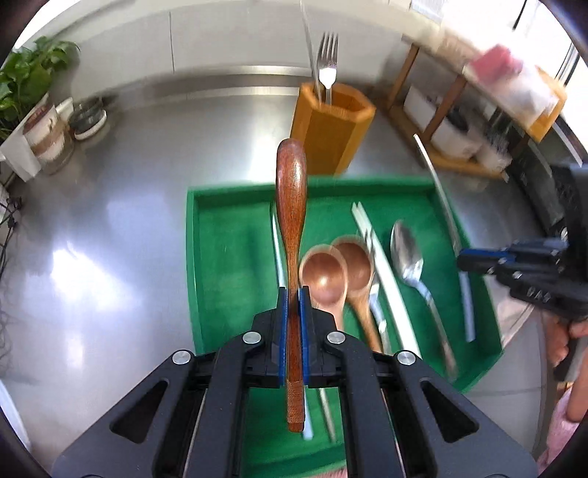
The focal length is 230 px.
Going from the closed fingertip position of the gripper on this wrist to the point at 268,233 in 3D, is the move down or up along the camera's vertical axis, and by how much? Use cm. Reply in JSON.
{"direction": "up", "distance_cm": 3.8}

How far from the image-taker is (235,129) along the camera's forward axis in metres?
0.31

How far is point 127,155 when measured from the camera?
25.6 centimetres

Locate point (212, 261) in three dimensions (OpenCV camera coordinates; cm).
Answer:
(-7.6, 2.2, 19.9)

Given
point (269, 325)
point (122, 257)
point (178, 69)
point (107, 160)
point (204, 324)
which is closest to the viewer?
point (269, 325)

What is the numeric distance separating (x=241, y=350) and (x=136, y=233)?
211 millimetres

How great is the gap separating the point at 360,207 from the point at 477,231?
10.23 inches

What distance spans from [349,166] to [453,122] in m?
0.28

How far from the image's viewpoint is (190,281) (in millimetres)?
156

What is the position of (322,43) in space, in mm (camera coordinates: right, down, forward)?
(34, -234, 199)

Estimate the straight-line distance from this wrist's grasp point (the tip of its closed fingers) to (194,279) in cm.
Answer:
8.0

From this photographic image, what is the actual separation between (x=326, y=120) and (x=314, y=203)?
0.304 ft

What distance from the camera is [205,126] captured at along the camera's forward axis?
30.6 centimetres

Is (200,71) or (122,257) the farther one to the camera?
(200,71)

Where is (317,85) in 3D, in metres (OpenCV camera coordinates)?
(0.028, -0.182, 0.226)

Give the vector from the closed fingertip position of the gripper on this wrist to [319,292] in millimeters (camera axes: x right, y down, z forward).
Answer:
(23, 14, 66)

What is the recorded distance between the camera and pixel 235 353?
0.07 m

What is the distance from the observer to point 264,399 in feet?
0.49

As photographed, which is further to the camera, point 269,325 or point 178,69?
point 178,69

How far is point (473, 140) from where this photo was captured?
1.113 ft

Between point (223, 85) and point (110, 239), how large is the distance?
0.34 metres

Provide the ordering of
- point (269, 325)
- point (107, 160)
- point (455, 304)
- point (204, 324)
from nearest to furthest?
point (269, 325) → point (204, 324) → point (455, 304) → point (107, 160)

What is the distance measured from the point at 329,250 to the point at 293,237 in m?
0.09

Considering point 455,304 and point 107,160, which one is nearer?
point 455,304

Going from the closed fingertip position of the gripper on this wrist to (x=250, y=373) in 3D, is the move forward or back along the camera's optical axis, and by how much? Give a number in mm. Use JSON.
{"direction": "back", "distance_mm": 66}

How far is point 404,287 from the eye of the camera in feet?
0.72

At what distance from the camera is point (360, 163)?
1.052 feet
